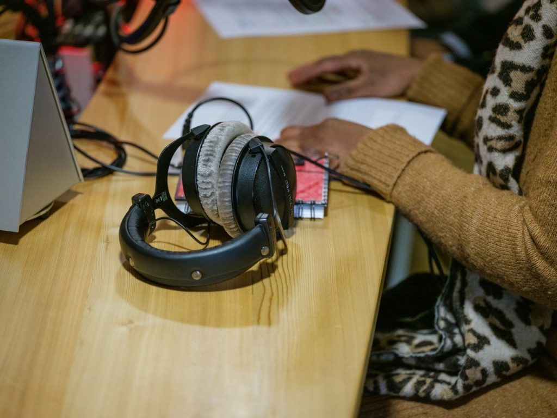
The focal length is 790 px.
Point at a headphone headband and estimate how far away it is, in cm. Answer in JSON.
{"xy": [199, 258], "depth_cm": 72.4}
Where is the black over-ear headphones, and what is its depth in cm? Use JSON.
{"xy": [220, 198], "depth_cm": 76.0}
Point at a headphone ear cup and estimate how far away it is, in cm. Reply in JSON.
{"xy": [229, 184], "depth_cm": 75.5}
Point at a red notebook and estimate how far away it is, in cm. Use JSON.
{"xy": [303, 190], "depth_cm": 89.9}
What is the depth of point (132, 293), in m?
0.763
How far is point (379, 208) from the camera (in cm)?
90.3
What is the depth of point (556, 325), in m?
0.904
